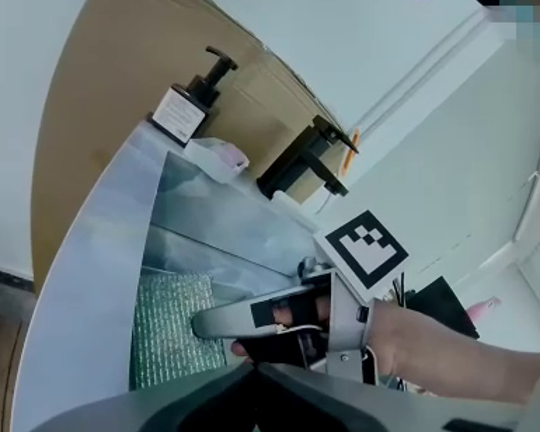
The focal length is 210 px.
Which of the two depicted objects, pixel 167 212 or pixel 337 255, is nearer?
pixel 337 255

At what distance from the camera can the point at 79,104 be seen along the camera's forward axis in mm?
289

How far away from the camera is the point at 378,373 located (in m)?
0.135

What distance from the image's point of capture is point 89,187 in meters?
0.377

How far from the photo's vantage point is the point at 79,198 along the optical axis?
1.248 feet

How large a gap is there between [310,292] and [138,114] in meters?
0.411

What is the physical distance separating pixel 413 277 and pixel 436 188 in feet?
3.678

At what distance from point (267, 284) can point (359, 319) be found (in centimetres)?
32.7

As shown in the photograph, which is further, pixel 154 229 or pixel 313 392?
pixel 154 229

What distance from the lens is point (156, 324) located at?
0.475ft

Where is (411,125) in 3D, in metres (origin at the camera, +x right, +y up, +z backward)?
(0.375, 0.253, -0.515)

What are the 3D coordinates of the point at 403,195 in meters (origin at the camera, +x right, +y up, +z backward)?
(0.653, 0.119, -0.981)

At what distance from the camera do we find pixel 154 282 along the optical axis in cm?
16.9

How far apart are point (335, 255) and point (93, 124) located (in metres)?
0.460

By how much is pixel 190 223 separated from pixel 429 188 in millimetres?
1189

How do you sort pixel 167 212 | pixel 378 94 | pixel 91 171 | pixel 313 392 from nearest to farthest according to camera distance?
pixel 313 392, pixel 167 212, pixel 91 171, pixel 378 94

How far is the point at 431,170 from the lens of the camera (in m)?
0.919

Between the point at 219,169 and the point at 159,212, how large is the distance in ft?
0.410

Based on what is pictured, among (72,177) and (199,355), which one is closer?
(199,355)

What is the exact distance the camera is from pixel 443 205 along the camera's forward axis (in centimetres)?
115.2

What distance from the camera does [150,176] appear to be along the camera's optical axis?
0.638ft

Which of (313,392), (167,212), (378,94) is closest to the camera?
(313,392)

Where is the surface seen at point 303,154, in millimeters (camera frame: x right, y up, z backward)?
(56, 103, -359)
